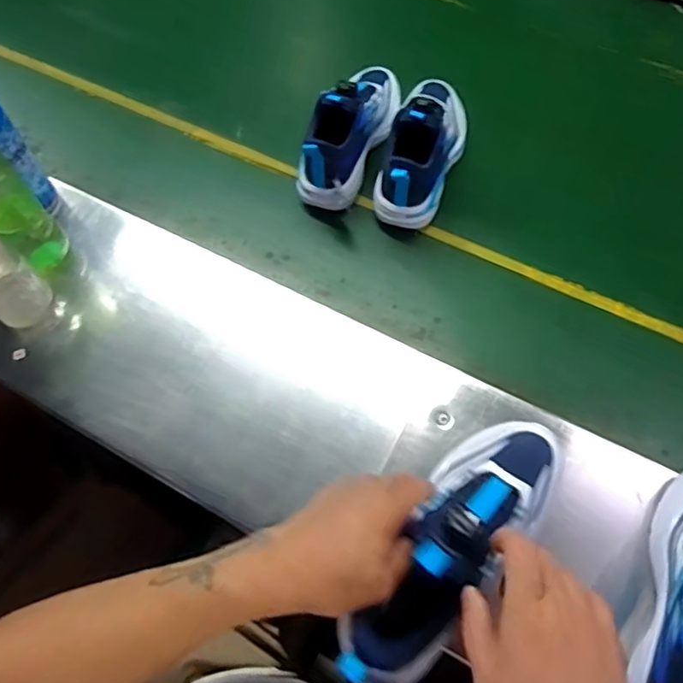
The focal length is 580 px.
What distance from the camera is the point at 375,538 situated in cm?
41.8

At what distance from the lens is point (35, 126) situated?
859 mm

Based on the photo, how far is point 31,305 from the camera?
655 mm

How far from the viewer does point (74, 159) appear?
32.06 inches

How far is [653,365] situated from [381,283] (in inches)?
12.58

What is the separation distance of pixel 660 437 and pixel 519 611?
1.019 ft

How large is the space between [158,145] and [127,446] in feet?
1.45

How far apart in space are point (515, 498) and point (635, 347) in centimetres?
27.7

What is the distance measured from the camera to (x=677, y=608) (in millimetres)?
443

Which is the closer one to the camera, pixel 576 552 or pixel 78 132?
pixel 576 552

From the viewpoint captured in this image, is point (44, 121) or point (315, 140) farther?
point (44, 121)

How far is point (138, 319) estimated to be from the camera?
2.163ft

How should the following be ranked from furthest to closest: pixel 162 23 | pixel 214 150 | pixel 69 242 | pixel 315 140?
pixel 162 23, pixel 214 150, pixel 69 242, pixel 315 140

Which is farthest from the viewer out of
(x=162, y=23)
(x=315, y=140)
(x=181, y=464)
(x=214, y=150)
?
(x=162, y=23)

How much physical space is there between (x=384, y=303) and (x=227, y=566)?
0.36 meters

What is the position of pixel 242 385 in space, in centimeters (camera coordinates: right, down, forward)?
(-10.1, 4.2, 60.9)

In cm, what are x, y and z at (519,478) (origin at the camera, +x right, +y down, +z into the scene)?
(15.2, 11.4, 49.9)

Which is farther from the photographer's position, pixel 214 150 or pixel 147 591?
pixel 214 150

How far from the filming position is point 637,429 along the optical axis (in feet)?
1.96

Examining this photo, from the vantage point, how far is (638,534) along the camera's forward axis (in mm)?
539

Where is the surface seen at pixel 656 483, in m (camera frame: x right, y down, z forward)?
(0.301, 0.133, 0.552)

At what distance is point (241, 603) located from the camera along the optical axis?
41.2cm

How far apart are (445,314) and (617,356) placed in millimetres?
196
